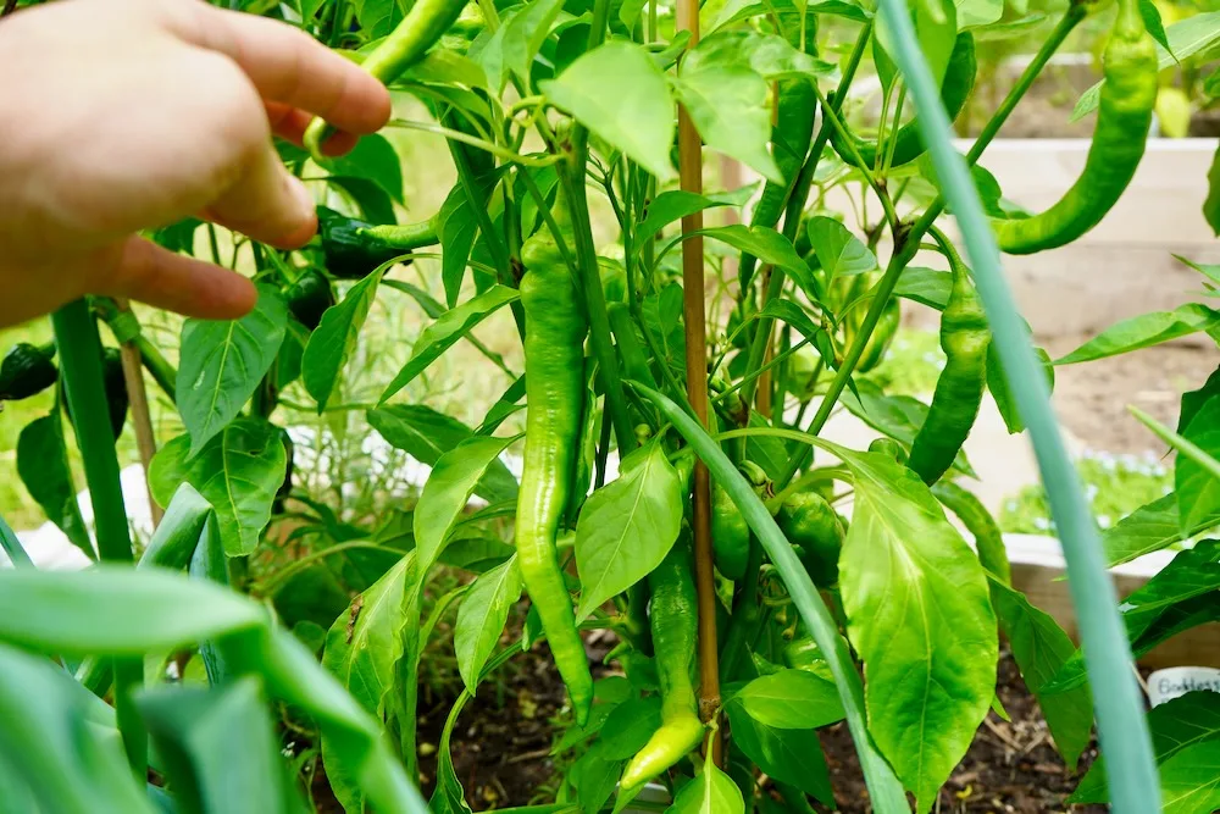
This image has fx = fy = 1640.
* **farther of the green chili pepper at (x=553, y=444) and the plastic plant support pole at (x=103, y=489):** the green chili pepper
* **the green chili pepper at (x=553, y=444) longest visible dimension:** 19.3 cm
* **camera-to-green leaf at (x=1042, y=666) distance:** 71.4 cm
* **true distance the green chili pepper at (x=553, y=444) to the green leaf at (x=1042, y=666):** 25.4 cm
